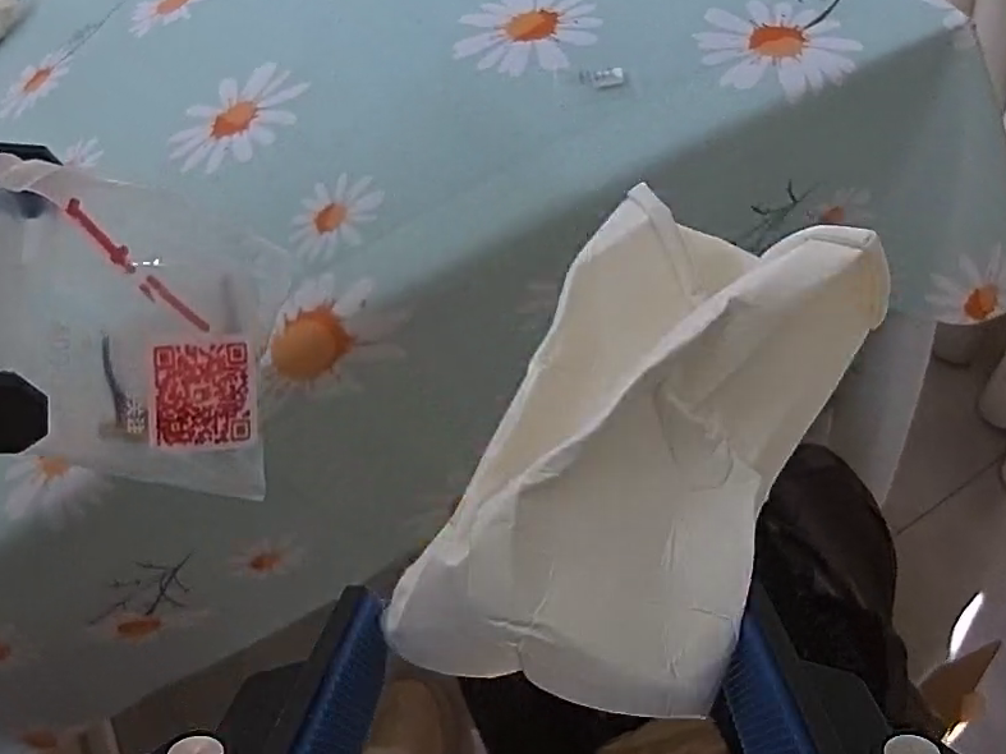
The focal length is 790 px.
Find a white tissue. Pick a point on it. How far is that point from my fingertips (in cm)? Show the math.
Where the fingertips would meet: at (545, 626), depth ≈ 12.9 cm
White tissue: at (596, 551), depth ≈ 10.1 cm
Forward = object depth - fingertip depth = 10.1 - 12.9 = -2.8 cm
Right of the fingertips ≈ 0.6 cm
Down from the fingertips ≈ -1.8 cm
Distance = √(forward² + right² + down²) = √((-2.8)² + 0.6² + (-1.8)²) = 3.4 cm
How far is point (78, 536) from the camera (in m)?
0.250
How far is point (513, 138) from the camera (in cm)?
26.5
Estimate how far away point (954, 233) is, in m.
0.332
